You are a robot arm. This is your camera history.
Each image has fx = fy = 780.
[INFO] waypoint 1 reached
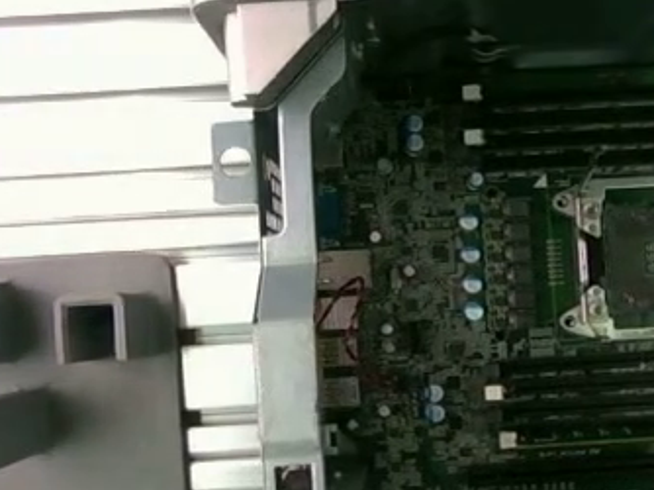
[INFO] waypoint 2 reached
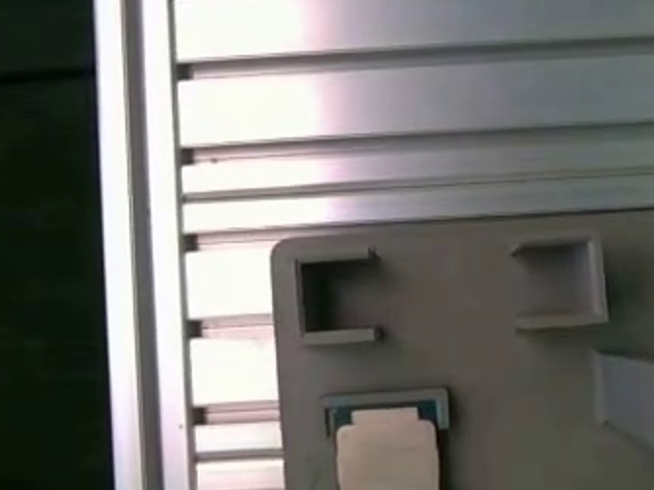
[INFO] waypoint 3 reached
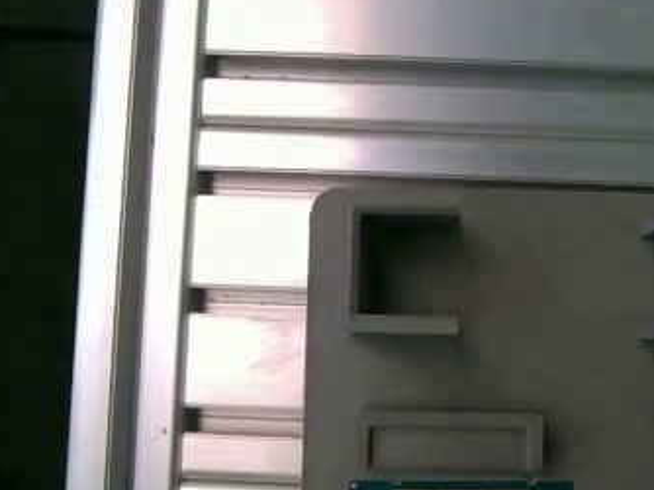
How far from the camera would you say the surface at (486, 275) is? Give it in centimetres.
24.9
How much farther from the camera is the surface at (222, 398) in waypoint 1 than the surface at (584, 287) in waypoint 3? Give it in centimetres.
13.9
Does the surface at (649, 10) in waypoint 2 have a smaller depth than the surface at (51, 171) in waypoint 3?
Yes
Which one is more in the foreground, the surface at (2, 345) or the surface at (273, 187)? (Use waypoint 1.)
surface at (273, 187)
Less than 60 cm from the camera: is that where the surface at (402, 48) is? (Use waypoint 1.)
Yes
